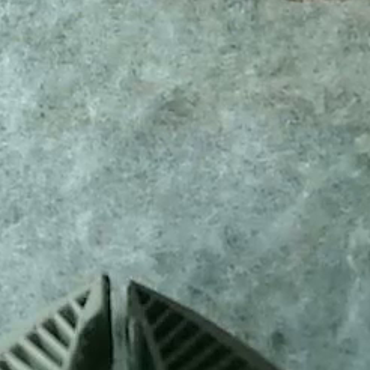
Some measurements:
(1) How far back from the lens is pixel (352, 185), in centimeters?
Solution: Roughly 16.1 centimeters.
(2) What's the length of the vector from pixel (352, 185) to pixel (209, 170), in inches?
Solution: Around 1.3 inches.
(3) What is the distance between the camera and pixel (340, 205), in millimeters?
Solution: Close to 159 millimeters.
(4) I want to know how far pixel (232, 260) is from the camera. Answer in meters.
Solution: I'd estimate 0.157 meters.
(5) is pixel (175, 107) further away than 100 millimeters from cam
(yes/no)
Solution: Yes
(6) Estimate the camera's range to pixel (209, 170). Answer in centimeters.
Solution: Approximately 16.5 centimeters.
